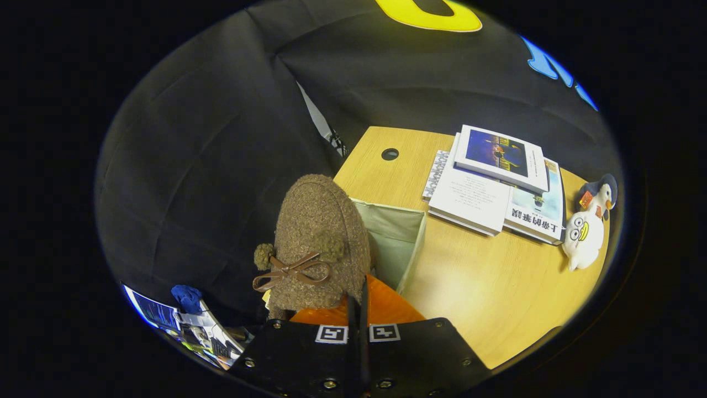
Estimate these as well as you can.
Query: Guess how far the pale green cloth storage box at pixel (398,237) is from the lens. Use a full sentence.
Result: The pale green cloth storage box at pixel (398,237) is at a depth of 39 centimeters.
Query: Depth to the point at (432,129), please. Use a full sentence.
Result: The camera sees the point at (432,129) at a depth of 57 centimeters.
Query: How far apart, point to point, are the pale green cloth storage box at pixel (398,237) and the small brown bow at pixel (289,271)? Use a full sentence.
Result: The real-world distance between the pale green cloth storage box at pixel (398,237) and the small brown bow at pixel (289,271) is approximately 31 centimeters.
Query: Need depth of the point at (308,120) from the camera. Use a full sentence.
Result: The point at (308,120) sits 82 centimeters from the camera.
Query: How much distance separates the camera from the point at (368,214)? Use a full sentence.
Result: The distance from the camera to the point at (368,214) is 33 centimeters.
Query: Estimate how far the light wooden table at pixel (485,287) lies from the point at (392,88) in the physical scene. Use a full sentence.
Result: The Euclidean distance from the point at (392,88) to the light wooden table at pixel (485,287) measures 72 centimeters.
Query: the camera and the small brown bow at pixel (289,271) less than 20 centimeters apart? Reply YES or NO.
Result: YES
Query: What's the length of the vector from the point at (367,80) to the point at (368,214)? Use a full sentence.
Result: The distance of the point at (367,80) from the point at (368,214) is about 57 centimeters.
